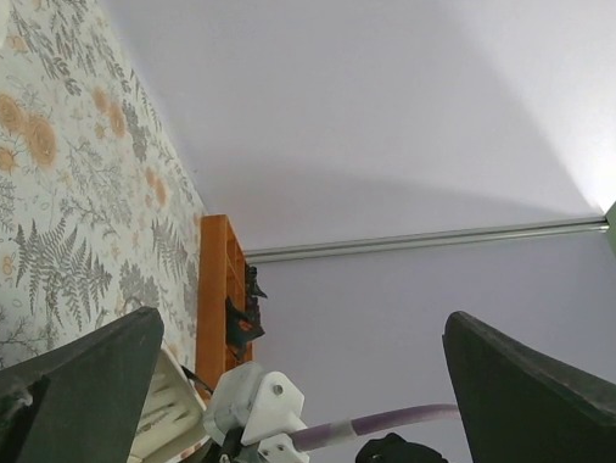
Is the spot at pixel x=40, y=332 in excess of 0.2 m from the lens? Yes
